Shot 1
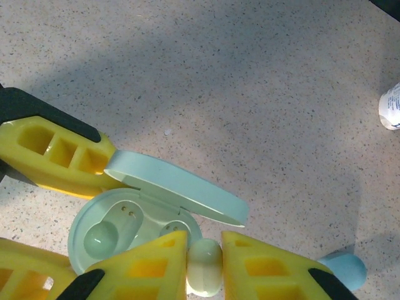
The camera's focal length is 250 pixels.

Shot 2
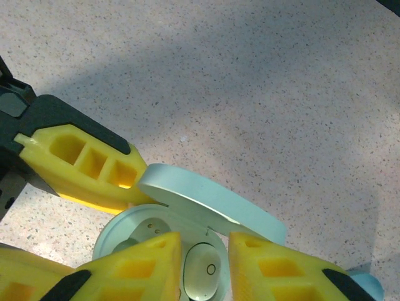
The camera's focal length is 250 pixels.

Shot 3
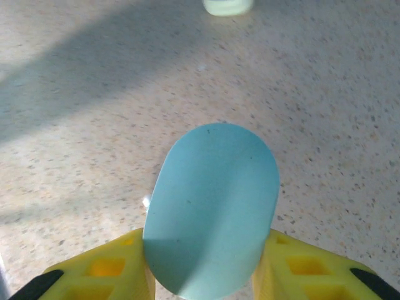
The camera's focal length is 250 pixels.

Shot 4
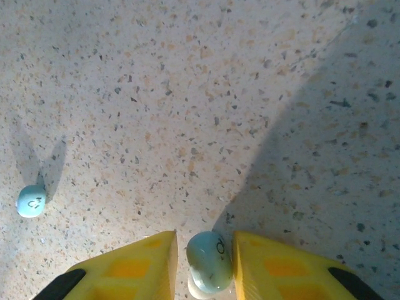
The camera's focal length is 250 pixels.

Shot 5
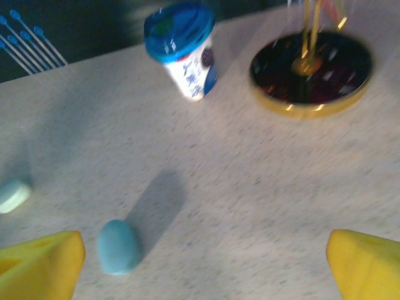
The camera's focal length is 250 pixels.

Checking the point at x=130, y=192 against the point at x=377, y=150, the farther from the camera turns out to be the point at x=130, y=192.
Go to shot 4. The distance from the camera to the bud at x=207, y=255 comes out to 8.9 centimeters.
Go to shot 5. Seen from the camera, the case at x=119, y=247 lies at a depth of 25.9 centimeters.
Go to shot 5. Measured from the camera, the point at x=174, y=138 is 35.2 centimeters away.
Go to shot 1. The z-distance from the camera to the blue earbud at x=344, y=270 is 29.1 centimeters.
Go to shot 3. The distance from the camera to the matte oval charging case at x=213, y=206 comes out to 7.8 centimeters.
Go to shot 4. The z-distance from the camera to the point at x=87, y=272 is 6.2 centimeters.
